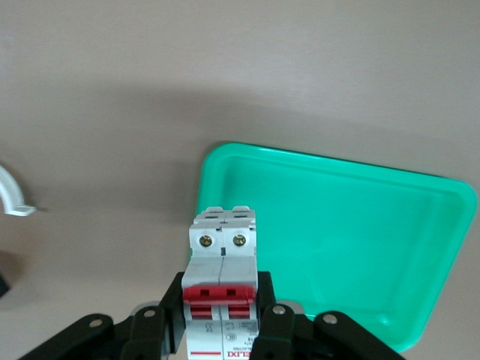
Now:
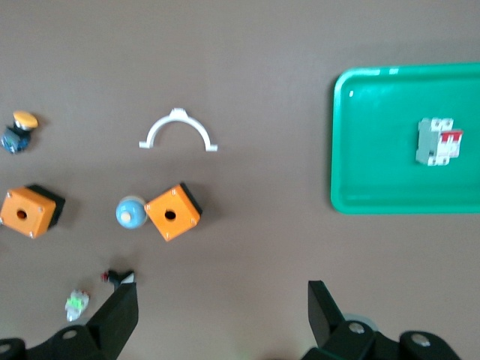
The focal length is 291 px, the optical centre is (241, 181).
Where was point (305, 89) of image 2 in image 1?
[170, 153]
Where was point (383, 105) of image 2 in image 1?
[278, 196]
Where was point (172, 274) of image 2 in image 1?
out of view
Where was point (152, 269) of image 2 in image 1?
out of view
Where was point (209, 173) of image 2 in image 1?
[22, 240]
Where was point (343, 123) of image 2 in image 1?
hidden
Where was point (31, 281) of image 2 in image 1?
out of view
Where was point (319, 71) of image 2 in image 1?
[192, 132]
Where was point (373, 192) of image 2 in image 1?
hidden
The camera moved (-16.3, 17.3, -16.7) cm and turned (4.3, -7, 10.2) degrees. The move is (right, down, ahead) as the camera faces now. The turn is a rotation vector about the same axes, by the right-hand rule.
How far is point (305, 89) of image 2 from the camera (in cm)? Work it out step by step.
In image 1: (170, 153)
Lens distortion: small
With the camera's turn undone = (170, 153) rotated by (-4.3, 7, -10.2) degrees = (205, 185)
Disparity in x = 205 − 305 = -100 px
Pixels from centre = 205 − 241 = -36 px
Depth = (focal length × move right − pixels from centre × move ahead) / disparity = (291 × (-16.3) − (-36) × (-16.7)) / (-100) = (-4743.3 − 601.2) / (-100) = -5344.5 / (-100) = 53.4 cm
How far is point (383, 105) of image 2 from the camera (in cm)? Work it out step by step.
In image 1: (278, 196)
Lens distortion: small
With the camera's turn undone = (278, 196) rotated by (-4.3, 7, -10.2) degrees = (319, 208)
Disparity in y = 208 − 105 = 103 px
Pixels from centre = 208 − 181 = 27 px
Depth = (focal length × move down − pixels from centre × move ahead) / disparity = (291 × 17.3 − 27 × (-16.7)) / 103 = (5034.3 − (-450.9)) / 103 = 5485.2 / 103 = 53.3 cm
